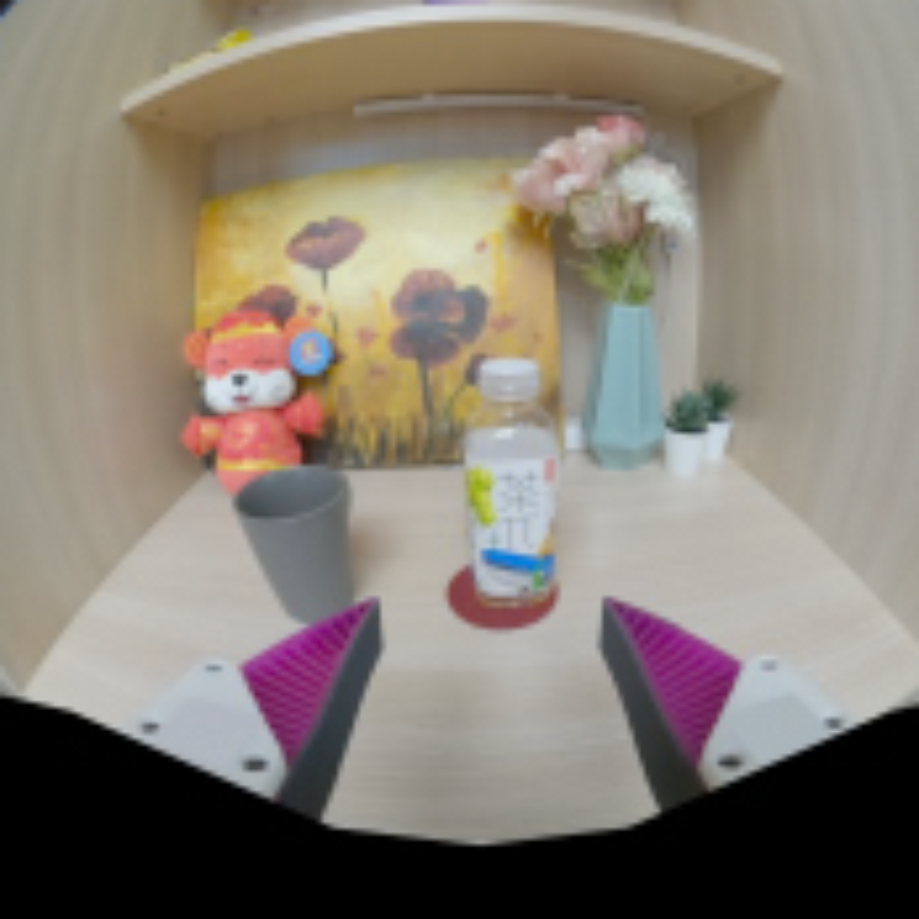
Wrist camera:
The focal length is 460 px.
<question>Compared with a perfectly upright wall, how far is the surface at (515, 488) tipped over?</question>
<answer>1°</answer>
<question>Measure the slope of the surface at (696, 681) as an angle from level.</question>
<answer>19°</answer>
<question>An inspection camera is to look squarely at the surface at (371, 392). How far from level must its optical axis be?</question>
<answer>11°</answer>
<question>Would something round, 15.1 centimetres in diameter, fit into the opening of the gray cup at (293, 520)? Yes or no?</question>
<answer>no</answer>
